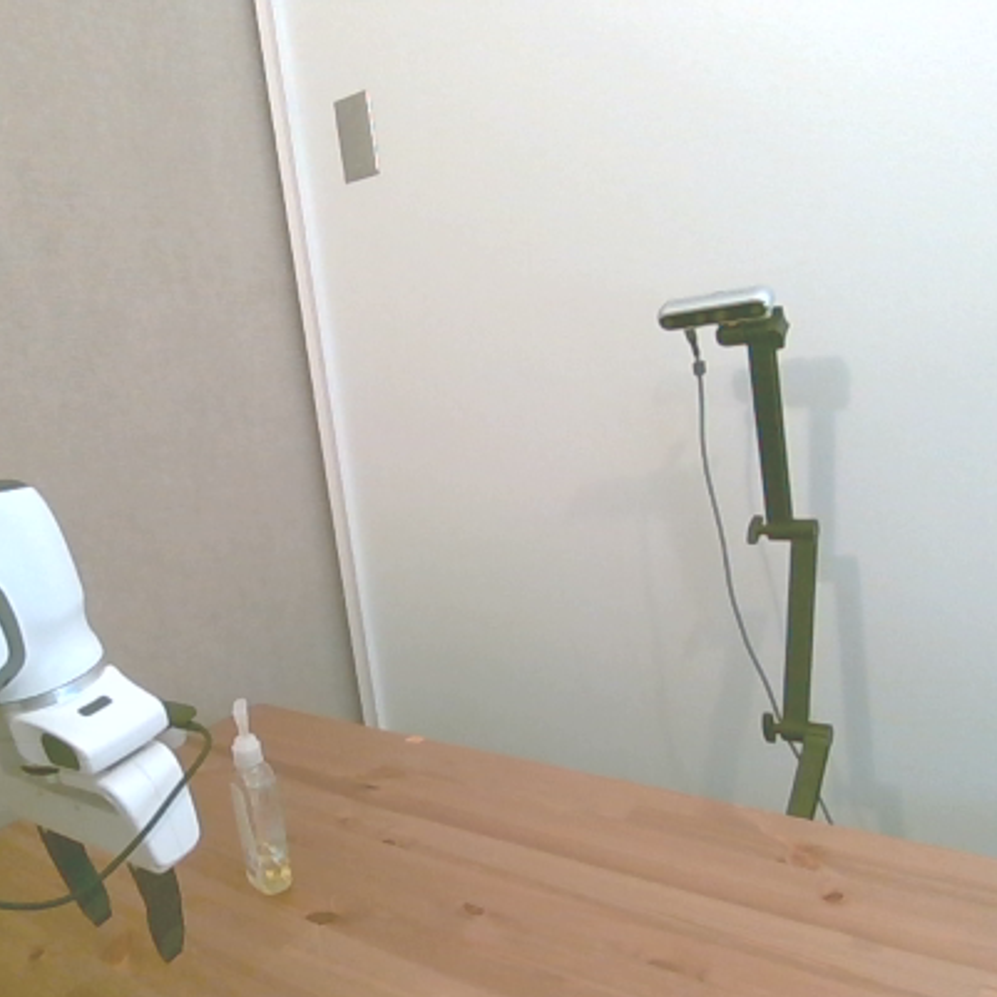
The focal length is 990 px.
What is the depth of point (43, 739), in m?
0.613
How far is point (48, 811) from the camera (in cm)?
69.4
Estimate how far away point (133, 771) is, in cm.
61.0
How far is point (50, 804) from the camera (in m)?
0.686
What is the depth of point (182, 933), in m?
0.701
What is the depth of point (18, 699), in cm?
61.4
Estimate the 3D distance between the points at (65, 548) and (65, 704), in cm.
9.9
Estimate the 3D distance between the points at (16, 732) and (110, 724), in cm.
6.4
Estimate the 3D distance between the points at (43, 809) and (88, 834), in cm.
5.2
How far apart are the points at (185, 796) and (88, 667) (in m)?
0.105
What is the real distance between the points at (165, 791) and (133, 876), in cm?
8.8
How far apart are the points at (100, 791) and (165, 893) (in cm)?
9.3
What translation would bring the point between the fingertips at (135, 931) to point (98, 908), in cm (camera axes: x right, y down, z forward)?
-3.4, -1.0, 2.1
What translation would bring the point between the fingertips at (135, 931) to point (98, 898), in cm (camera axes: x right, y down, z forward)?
-3.4, -1.8, 2.0
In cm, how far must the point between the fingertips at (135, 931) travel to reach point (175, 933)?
5.1
